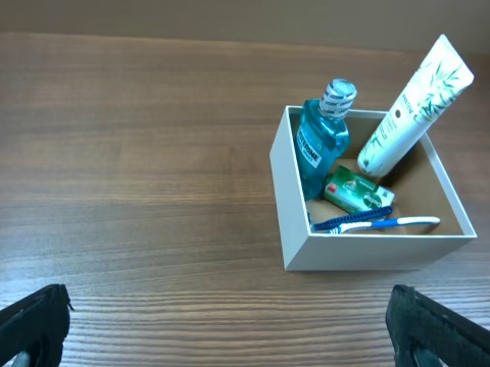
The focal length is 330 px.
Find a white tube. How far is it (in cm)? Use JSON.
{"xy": [441, 77], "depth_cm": 34.7}
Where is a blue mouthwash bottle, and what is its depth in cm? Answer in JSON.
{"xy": [322, 137], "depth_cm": 37.2}
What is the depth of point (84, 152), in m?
0.47
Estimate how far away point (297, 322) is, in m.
0.38
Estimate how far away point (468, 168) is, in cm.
54.1
